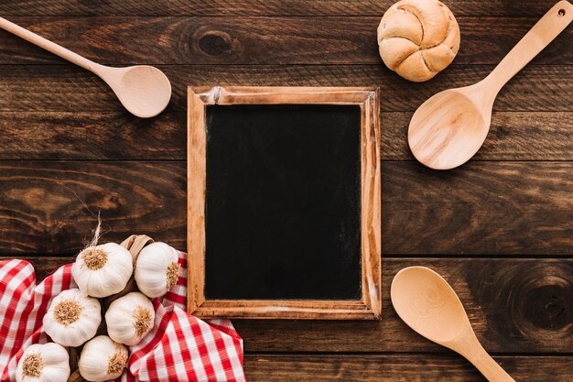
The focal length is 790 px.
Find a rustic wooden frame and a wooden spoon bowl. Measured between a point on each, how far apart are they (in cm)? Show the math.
Rustic wooden frame: at (366, 199), depth ≈ 76.3 cm
Wooden spoon bowl: at (448, 128), depth ≈ 77.4 cm
Difference across the image ≈ 10.6 cm
Depth difference = 77.4 − 76.3 = 1.1 cm
Distance = √(difference across the image² + depth difference²) = √(10.6² + 1.1²) = 10.7 cm
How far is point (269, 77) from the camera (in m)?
0.779
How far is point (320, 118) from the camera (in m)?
0.764
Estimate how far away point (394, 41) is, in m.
0.750
